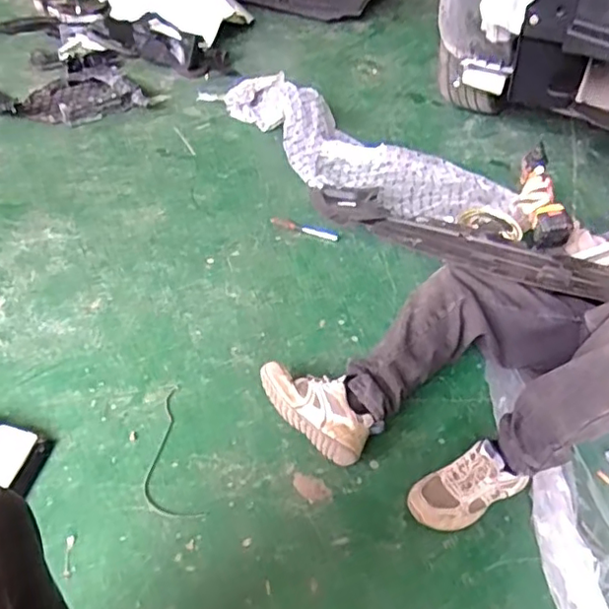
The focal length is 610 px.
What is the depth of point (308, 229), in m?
1.674
